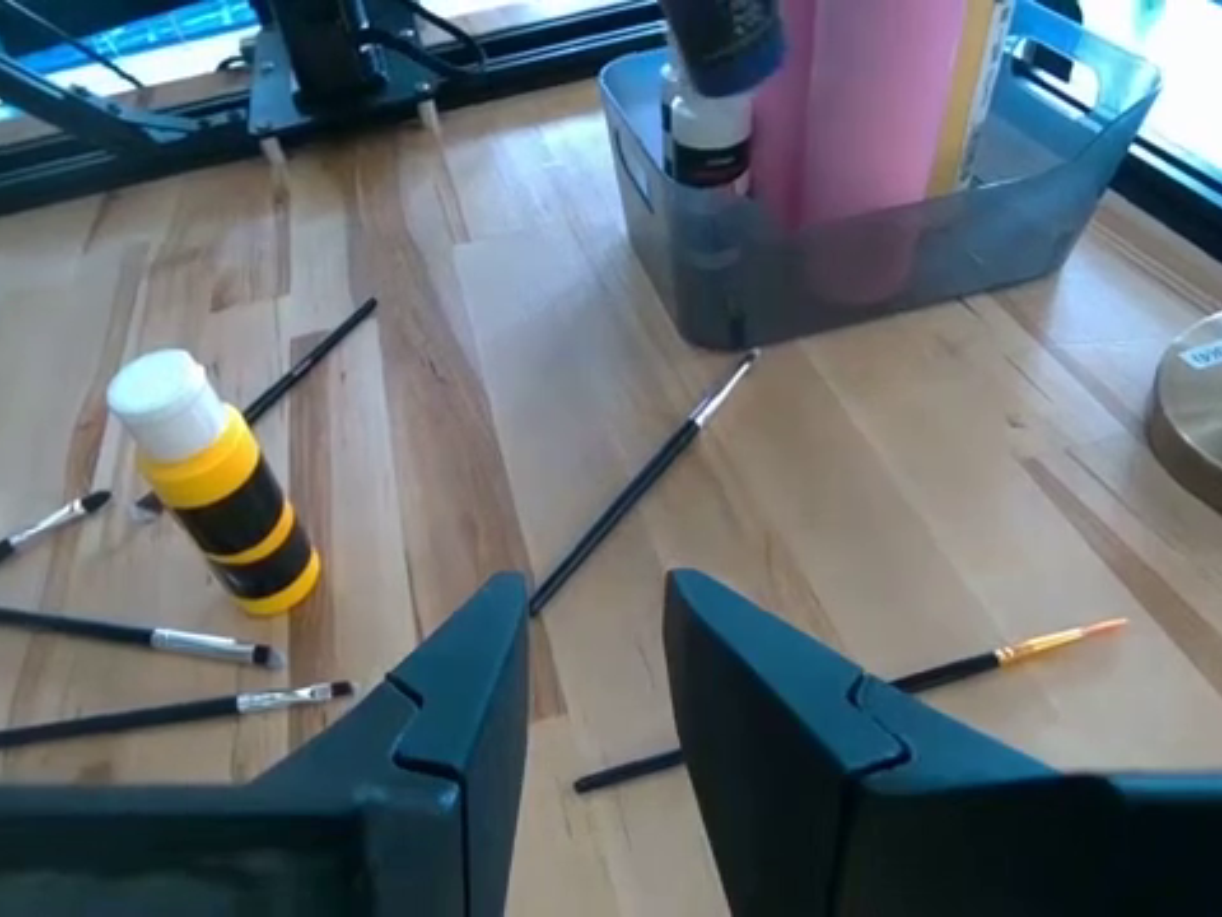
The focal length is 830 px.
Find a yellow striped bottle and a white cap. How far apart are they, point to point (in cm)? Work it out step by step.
Yellow striped bottle: pixel (199, 459), depth ~ 24.3 cm
White cap: pixel (166, 403), depth ~ 22.8 cm
Difference across the image ~ 1.6 cm
Depth difference = 24.3 - 22.8 = 1.5 cm
Distance = sqrt(difference across the image**2 + depth difference**2) = sqrt(1.6**2 + 1.5**2) = 2.2 cm
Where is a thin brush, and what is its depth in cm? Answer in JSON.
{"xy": [235, 704], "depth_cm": 26.8}
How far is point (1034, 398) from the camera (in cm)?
31.3
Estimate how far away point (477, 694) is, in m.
0.070
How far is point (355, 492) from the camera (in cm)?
33.0
